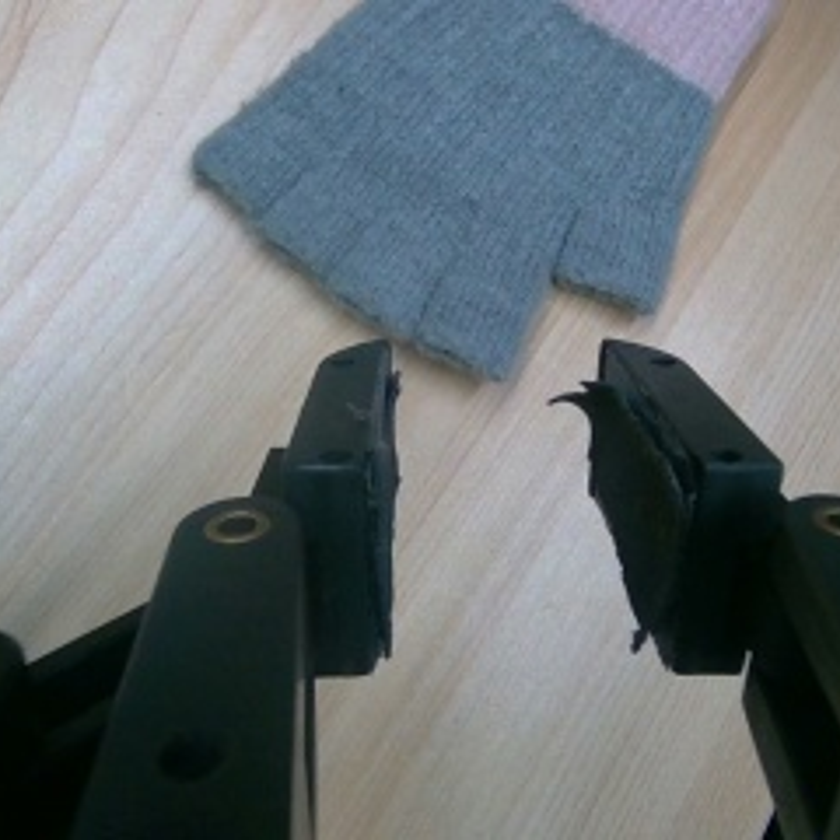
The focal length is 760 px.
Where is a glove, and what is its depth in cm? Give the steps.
Location: (456, 162)
Edge pixels: (218, 189), (687, 189)
Apparent span = 687 − 218 = 469 px
Physical span ≈ 12.7 cm
Distance = focal length × physical span ÷ apparent span = 760 × 12.7 ÷ 469 = 20.6 cm
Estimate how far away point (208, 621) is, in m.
0.07
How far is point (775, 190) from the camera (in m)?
0.22
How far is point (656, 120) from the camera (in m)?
0.22
